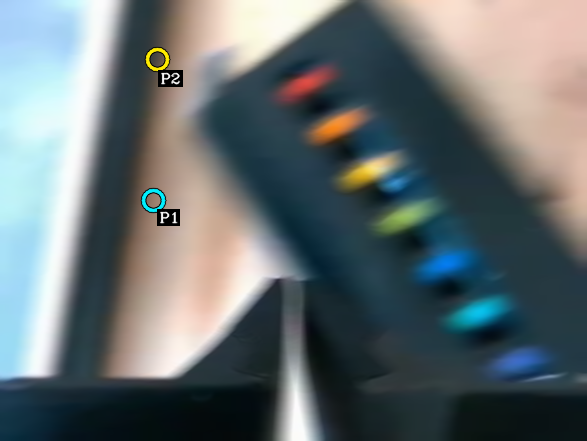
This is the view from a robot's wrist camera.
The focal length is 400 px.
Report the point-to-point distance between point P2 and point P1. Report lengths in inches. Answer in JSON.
{"answer_in": 3}

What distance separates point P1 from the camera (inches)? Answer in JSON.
{"answer_in": 7}

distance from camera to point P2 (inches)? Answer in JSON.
{"answer_in": 8}

